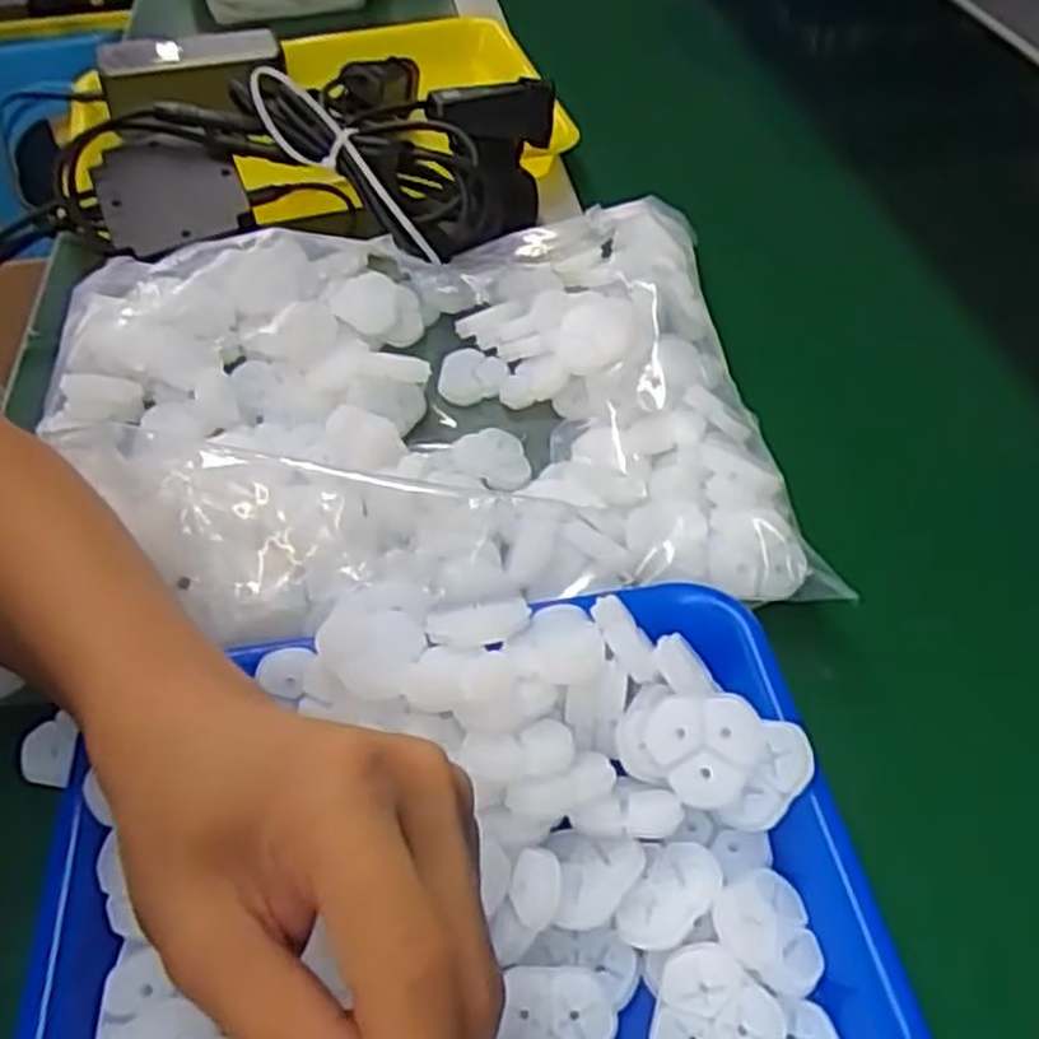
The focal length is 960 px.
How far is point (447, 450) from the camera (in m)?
0.42
